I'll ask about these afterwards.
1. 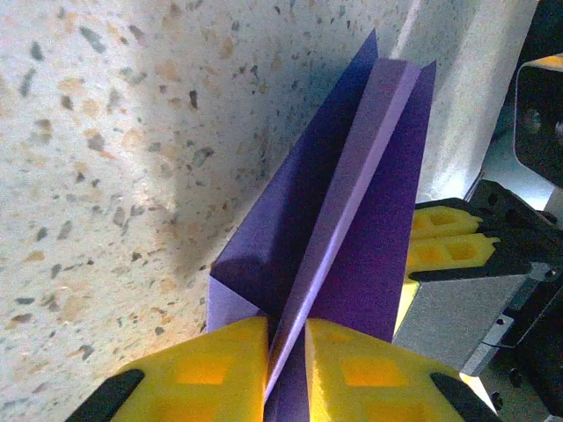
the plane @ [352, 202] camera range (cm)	7
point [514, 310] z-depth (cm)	13
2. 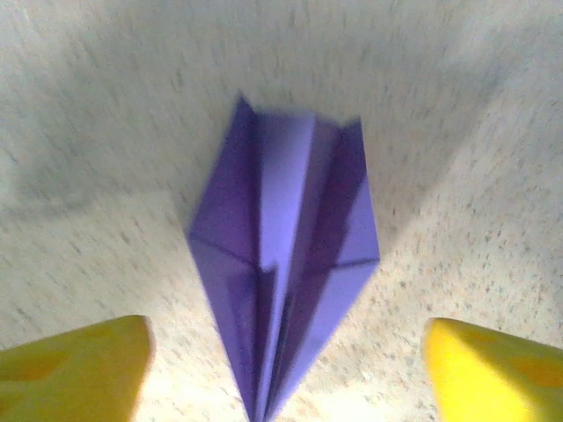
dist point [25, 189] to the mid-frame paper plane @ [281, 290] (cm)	16
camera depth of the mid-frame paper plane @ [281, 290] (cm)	19
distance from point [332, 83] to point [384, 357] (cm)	18
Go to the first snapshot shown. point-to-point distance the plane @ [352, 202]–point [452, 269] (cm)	7
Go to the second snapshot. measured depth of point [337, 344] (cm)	22
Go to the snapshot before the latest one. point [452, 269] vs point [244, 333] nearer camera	point [244, 333]
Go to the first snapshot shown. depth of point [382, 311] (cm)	9
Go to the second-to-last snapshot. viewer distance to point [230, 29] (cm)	7
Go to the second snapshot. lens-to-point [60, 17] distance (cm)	21
